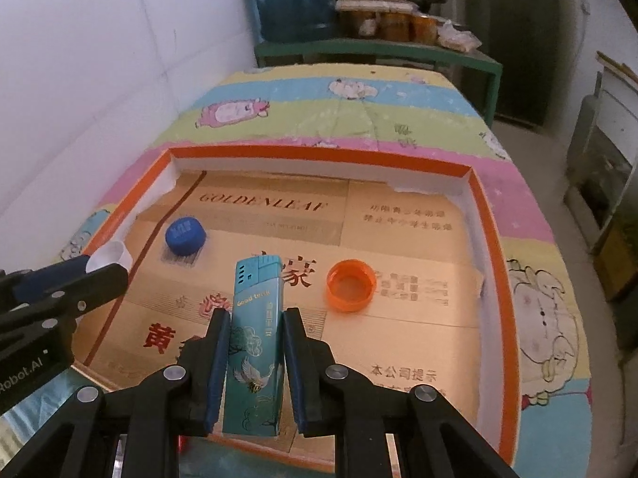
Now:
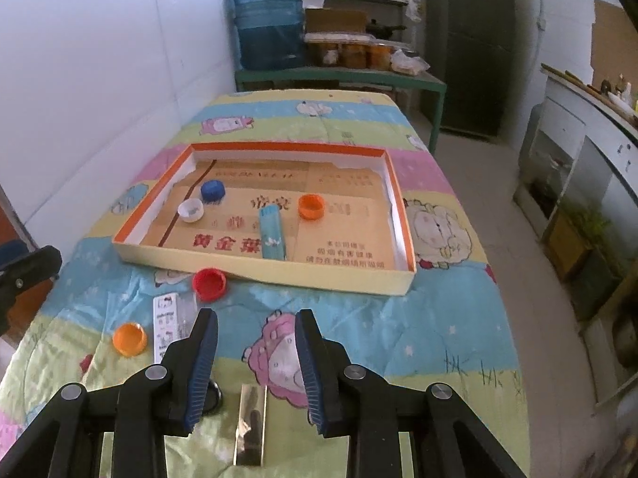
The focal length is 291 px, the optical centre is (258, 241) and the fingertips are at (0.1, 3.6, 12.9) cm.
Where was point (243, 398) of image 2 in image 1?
out of view
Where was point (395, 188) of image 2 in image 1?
[494, 244]
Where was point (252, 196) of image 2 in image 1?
[250, 252]
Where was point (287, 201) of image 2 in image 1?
[308, 267]
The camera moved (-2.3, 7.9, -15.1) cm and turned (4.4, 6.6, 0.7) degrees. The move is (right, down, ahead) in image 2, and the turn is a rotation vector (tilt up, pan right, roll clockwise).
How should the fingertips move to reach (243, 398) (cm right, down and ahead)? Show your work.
Same point in image 1: out of view, so can't triangulate
Depth ≈ 17.5 cm
Right of the camera ≈ -1.0 cm
Down from the camera ≈ 10.6 cm
Offset = (right, down, depth) - fingertips = (-1.0, 10.6, 17.5) - (0.1, 3.6, 12.9) = (-1.1, 7.0, 4.6) cm
If I closed now, would that point be between the fingertips? no
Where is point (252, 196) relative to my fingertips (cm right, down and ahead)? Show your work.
Same point in image 1: (250, 252)
Lens distortion: small
Without the rotation = (250, 252) rotated by (-4.4, -6.6, -0.7) degrees = (216, 275)
Disparity in y = 275 - 196 = 79 px
Pixels from centre = 275 - 241 = 34 px
Depth = (focal length · move down - pixels from centre · move ahead) / disparity = (291 · 7.9 - 34 · (-15.1)) / 79 = (2298.9 - (-513.4)) / 79 = 2812.3 / 79 = 35.6 cm
Right of the camera = (x - centre x) · depth / focal length = (252 - 258) · 35.6 / 291 = -0.7 cm
Down from the camera = (y - centre y) · depth / focal length = (196 - 241) · 35.6 / 291 = -5.5 cm
Offset = (right, down, depth) - fingertips = (-0.7, -5.5, 35.6) - (0.1, 3.6, 12.9) = (-0.8, -9.1, 22.7) cm
If I closed now, would that point be between the fingertips? no
